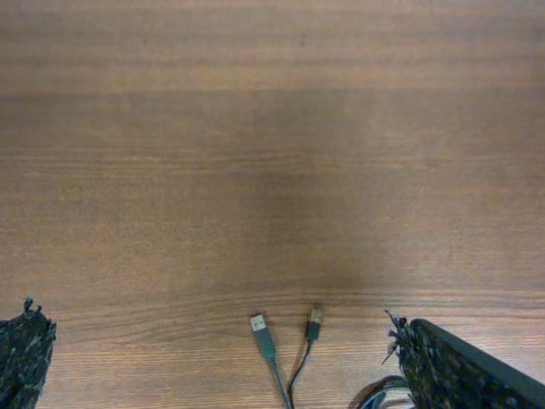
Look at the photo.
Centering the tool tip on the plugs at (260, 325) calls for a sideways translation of 25 mm right.
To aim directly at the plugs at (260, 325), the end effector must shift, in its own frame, down.
